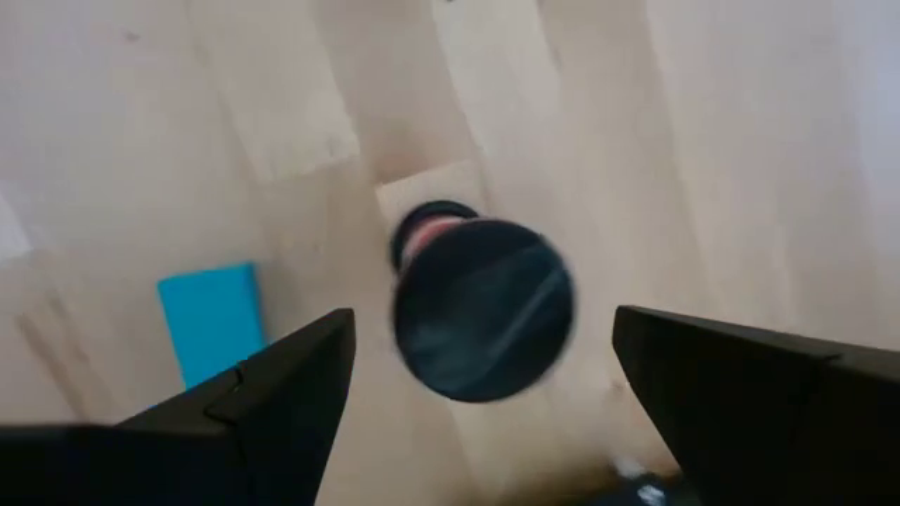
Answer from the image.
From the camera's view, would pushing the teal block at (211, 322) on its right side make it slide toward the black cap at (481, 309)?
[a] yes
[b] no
[b] no
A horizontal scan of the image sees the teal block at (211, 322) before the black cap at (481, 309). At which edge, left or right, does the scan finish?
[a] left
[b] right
[b] right
